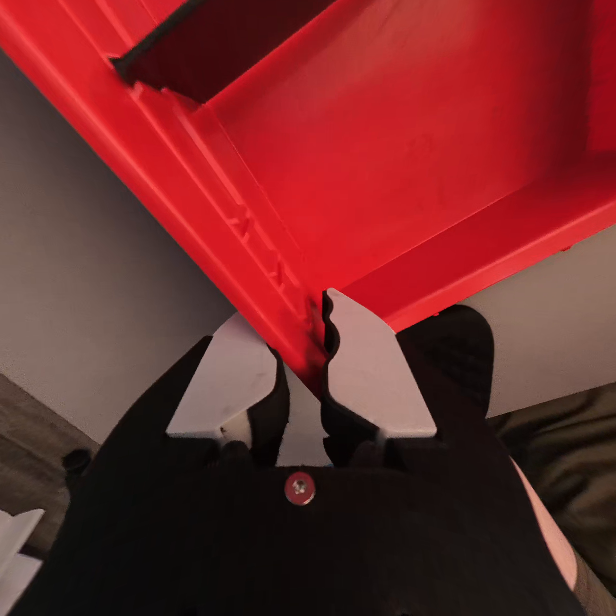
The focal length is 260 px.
Verify: the surface at [245, 42] has smaller depth from the camera than the surface at [455, 206].
[A] Yes
[B] No
A
Depth estimate for the surface at [505, 589], please.
[A] 39mm
[B] 22mm
[C] 124mm
[D] 69mm
A
Range to the surface at [115, 2]?
[A] 9mm
[B] 18mm
[C] 38mm
[D] 80mm
D
Let me know whether the surface at [556, 20] is farther from the camera than 57mm.
[A] Yes
[B] No
A
Is the surface at [364, 196] farther from the camera than the surface at [266, 31], or is it the other way around?
[A] the surface at [364, 196]
[B] the surface at [266, 31]
A
